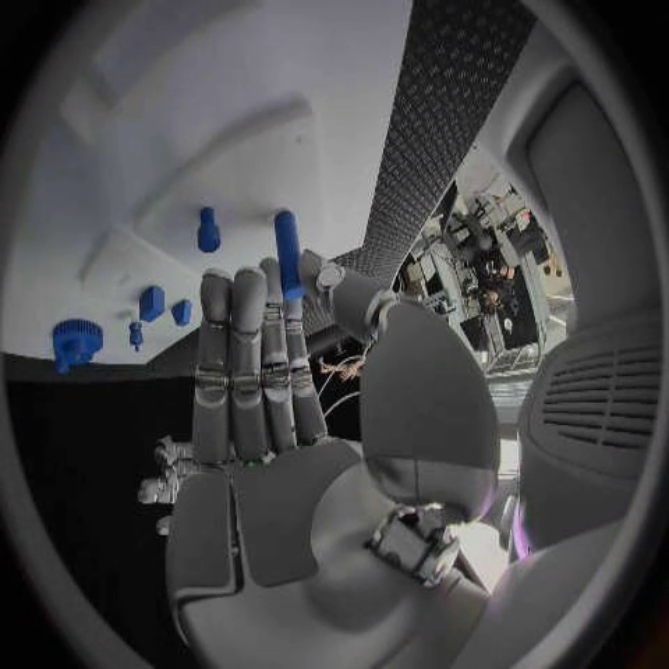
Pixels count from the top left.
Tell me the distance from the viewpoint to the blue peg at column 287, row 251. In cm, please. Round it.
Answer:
Its depth is about 12 cm.
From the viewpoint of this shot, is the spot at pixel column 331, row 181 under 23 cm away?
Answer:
Yes.
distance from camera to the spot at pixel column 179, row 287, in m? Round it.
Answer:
Roughly 0.13 m.
